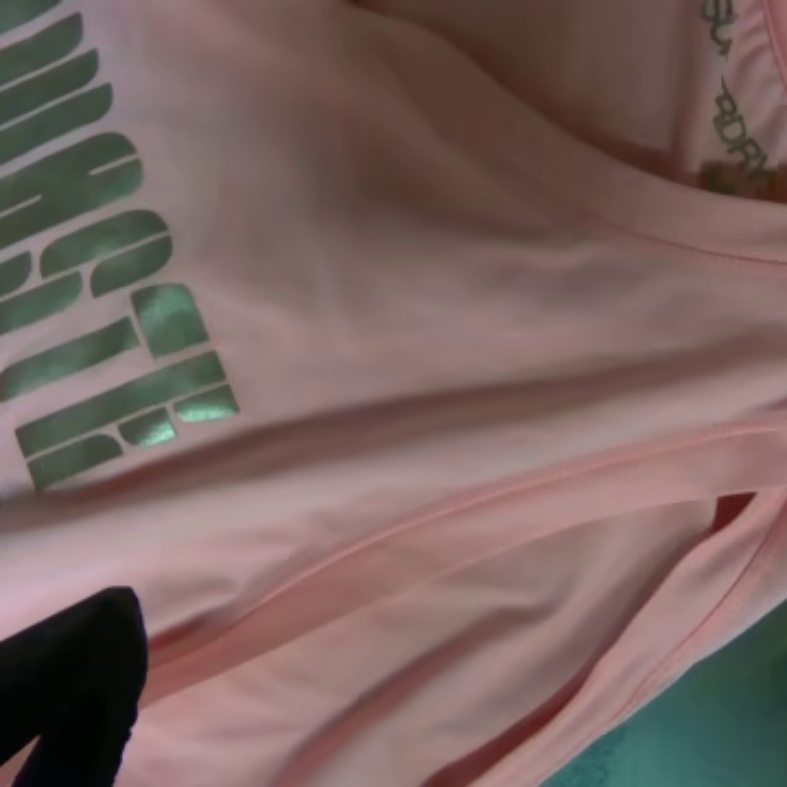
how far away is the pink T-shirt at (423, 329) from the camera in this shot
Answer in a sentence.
The pink T-shirt is at a depth of 19.8 cm.

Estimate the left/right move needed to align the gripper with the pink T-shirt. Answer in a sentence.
The side-to-side move that centers the gripper on the pink T-shirt is 2.0 cm left.

